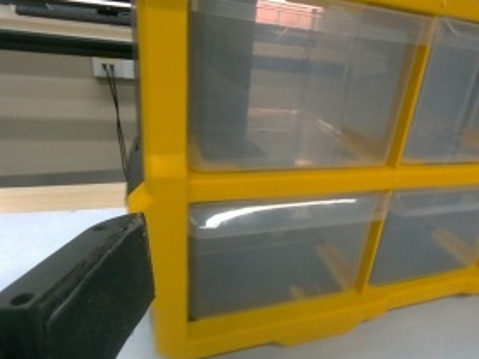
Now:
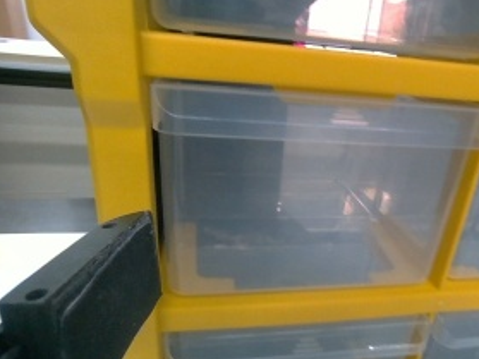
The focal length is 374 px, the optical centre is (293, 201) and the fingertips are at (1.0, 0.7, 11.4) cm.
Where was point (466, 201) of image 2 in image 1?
[413, 98]
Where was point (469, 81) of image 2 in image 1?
out of view
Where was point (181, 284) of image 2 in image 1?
[202, 162]
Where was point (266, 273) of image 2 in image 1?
[263, 158]
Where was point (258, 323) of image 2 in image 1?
[262, 194]
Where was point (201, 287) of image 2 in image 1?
[218, 166]
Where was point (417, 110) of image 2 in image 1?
[382, 13]
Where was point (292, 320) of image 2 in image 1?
[287, 191]
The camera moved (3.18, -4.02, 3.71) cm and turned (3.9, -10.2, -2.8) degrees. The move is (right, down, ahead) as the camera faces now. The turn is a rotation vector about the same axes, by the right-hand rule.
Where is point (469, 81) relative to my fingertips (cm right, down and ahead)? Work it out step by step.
In image 1: out of view, so can't triangulate
Depth by eye ≈ 12.7 cm
Right of the camera = (x − centre x) × depth ÷ focal length = (469 − 293) × 12.7 ÷ 374 = 6.0 cm
Down from the camera = (y − centre y) × depth ÷ focal length = (81 − 201) × 12.7 ÷ 374 = -4.1 cm
From the fingertips = (right, down, depth) − fingertips = (6.0, -4.1, 12.7) − (1.0, 0.7, 11.4) = (5.0, -4.8, 1.3) cm
Between the fingers? no
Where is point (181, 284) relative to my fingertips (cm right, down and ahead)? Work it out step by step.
In image 1: (202, 162)
Lens distortion: small
Without the rotation = (202, 162) rotated by (-3.9, 10.2, 2.8) degrees = (272, 186)
Shift in y = 186 − 284 = -98 px
Pixels from centre = 186 − 201 = -15 px
Depth = (focal length × move down − pixels from centre × move ahead) ÷ shift = (374 × (-4.02) − (-15) × 3.71) ÷ (-98) = (-1503.48 − (-55.65)) ÷ (-98) = -1447.83 ÷ (-98) = 14.8 cm
Right of the camera = (x − centre x) × depth ÷ focal length = (181 − 293) × 14.8 ÷ 374 = -4.4 cm
Down from the camera = (y − centre y) × depth ÷ focal length = (284 − 201) × 14.8 ÷ 374 = 3.3 cm
From the fingertips = (right, down, depth) − fingertips = (-4.4, 3.3, 14.8) − (1.0, 0.7, 11.4) = (-5.4, 2.6, 3.4) cm
Between the fingers? no
